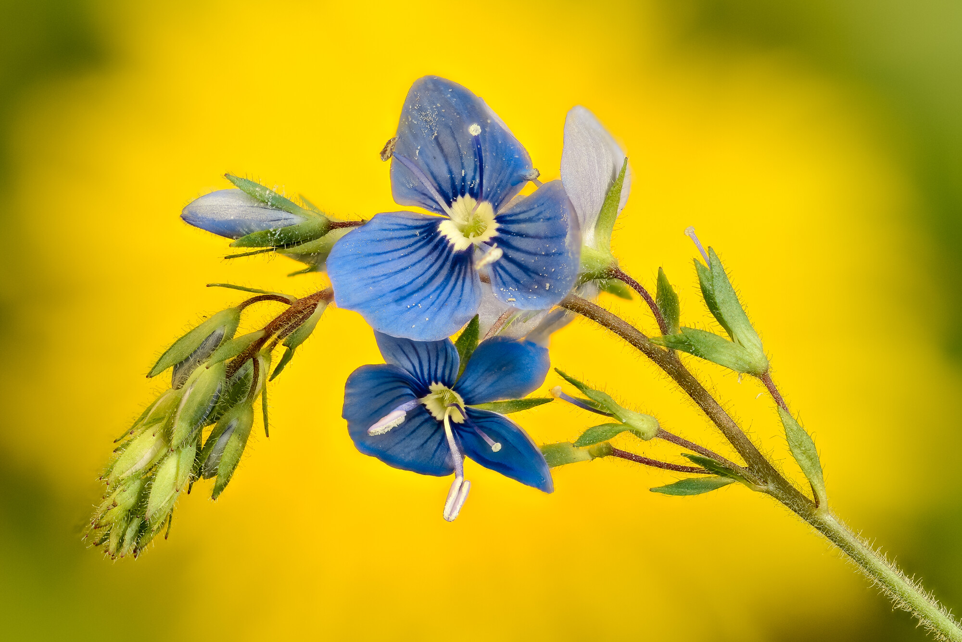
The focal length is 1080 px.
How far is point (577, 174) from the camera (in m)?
0.047
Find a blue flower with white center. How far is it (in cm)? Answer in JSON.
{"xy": [462, 229], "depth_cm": 4.9}
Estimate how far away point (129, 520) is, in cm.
4.7
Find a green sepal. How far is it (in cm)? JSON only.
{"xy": [729, 309], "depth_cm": 4.9}
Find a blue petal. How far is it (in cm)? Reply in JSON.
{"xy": [404, 277], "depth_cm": 4.7}
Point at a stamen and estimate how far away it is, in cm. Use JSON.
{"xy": [459, 474], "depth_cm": 4.7}
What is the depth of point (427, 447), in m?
0.050
